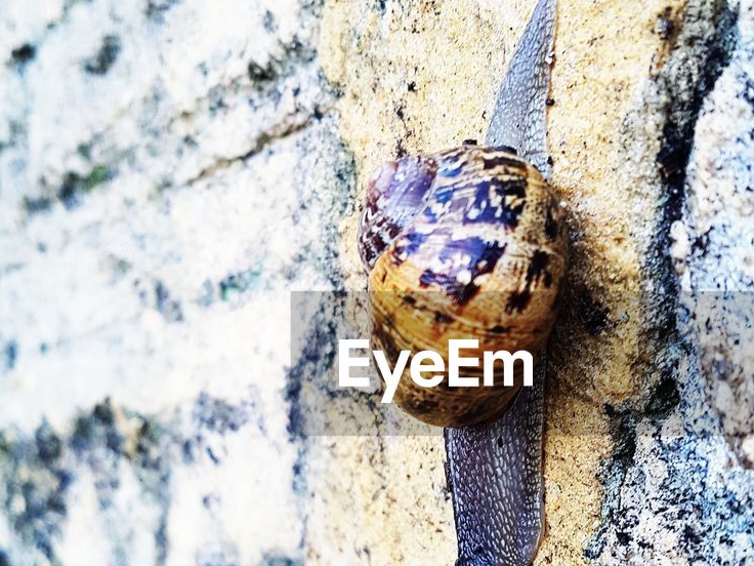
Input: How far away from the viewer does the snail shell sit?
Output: 13.0 centimetres.
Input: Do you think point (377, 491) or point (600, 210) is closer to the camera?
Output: Point (600, 210).
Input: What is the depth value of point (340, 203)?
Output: 17.8 centimetres.
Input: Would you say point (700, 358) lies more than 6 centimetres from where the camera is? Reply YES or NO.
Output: YES.
